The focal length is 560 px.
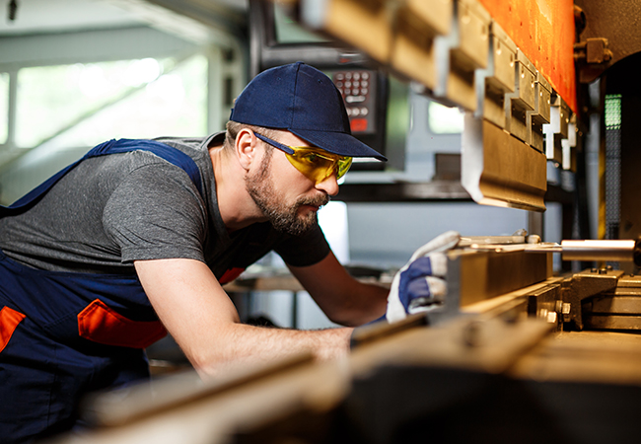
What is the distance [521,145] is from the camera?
3.51ft

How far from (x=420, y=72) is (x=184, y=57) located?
11.7 feet

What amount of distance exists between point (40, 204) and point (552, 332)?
3.97 ft

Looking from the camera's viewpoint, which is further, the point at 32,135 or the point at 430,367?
the point at 32,135

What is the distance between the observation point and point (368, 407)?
42 centimetres

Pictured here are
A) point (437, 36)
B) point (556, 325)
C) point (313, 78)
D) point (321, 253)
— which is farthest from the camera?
point (321, 253)

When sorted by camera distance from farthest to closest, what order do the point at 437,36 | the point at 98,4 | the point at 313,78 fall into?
the point at 98,4 → the point at 313,78 → the point at 437,36

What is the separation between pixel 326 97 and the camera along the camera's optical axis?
1.34 meters

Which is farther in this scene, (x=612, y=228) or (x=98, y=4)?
(x=98, y=4)

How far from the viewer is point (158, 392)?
40 centimetres

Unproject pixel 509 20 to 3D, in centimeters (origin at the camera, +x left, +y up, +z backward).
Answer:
(-31, 33, -90)

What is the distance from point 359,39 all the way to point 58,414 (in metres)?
1.26

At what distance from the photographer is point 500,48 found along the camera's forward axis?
82 centimetres

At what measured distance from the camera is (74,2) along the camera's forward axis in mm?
3648

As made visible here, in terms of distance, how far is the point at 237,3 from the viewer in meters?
3.59

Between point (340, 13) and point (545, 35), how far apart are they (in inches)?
34.0

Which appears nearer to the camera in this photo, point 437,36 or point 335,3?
point 335,3

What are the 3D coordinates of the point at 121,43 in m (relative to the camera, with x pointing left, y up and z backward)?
(1.46, 1.31, -4.10)

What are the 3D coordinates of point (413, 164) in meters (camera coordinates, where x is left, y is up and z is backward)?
(-0.63, 0.39, -3.79)

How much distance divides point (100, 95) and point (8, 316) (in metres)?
3.20

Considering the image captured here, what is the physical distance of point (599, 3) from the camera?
1.56 metres

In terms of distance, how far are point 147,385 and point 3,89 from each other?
12.8ft

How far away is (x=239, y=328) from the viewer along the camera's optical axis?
1.01 m
